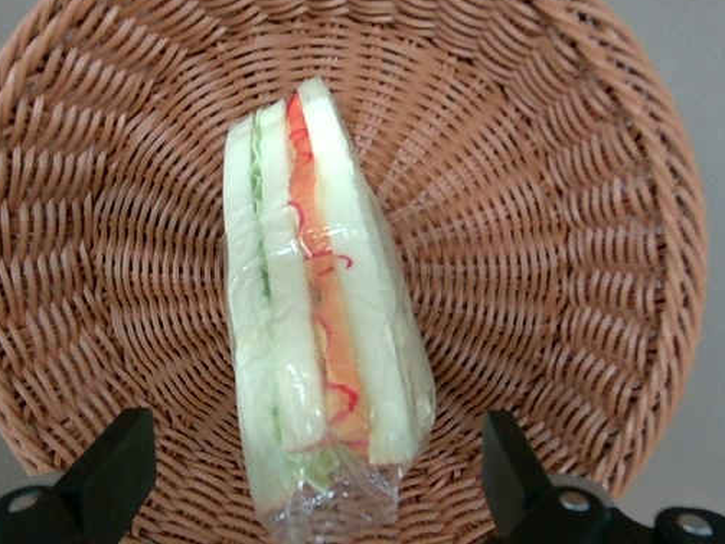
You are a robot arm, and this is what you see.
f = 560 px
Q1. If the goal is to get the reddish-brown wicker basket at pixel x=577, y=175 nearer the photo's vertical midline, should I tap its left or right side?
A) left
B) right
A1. B

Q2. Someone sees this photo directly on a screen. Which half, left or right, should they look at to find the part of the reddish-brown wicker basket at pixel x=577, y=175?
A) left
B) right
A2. B

